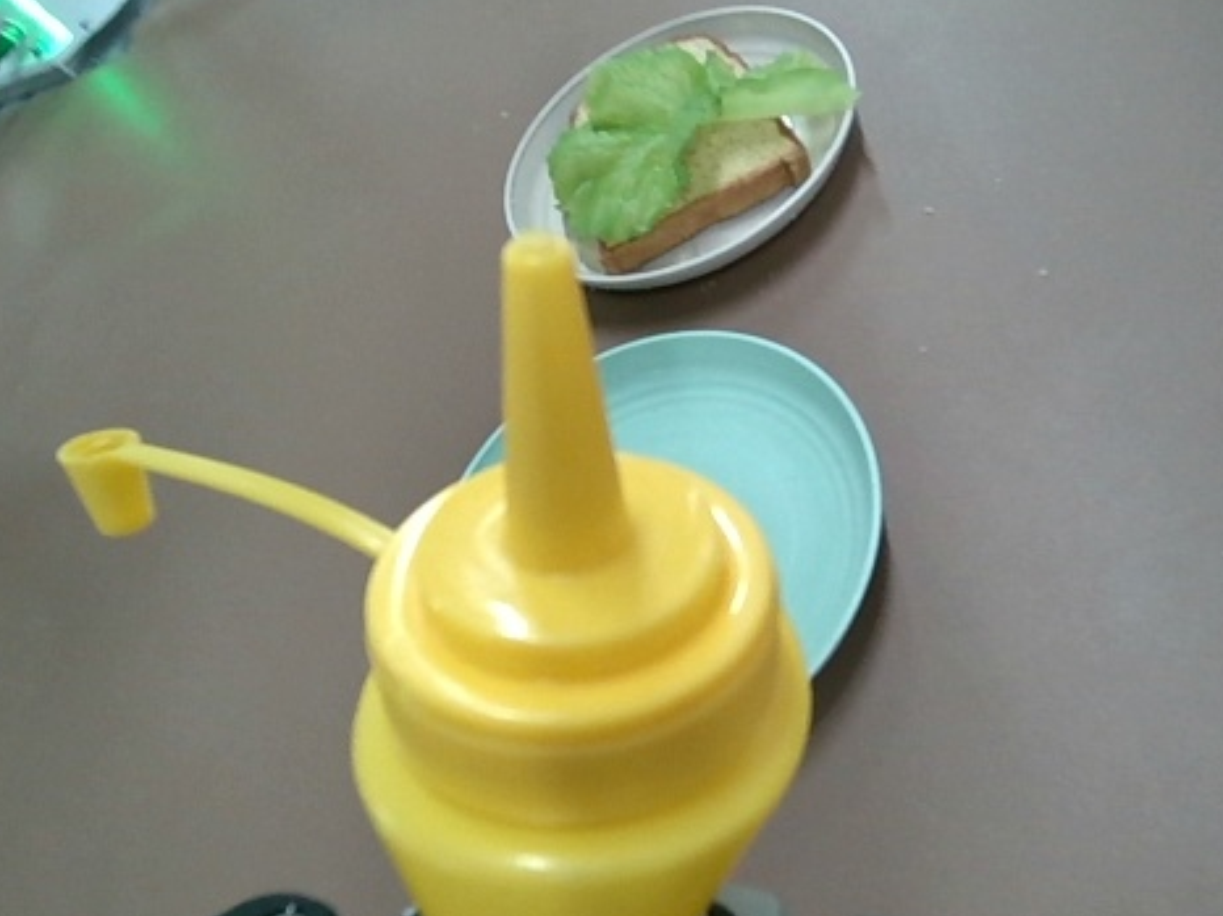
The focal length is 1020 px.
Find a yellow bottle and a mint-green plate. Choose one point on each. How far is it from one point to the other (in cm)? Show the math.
Yellow bottle: at (586, 707), depth ~ 8.6 cm
Mint-green plate: at (738, 408), depth ~ 44.3 cm
Offset across the image ~ 5.6 cm
Depth offset = 44.3 - 8.6 = 35.7 cm
Total distance = sqrt(offset across the image**2 + depth offset**2) = sqrt(5.6**2 + 35.7**2) = 36.1 cm
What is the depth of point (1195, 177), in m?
0.433
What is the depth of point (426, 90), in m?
0.700
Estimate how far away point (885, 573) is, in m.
0.389
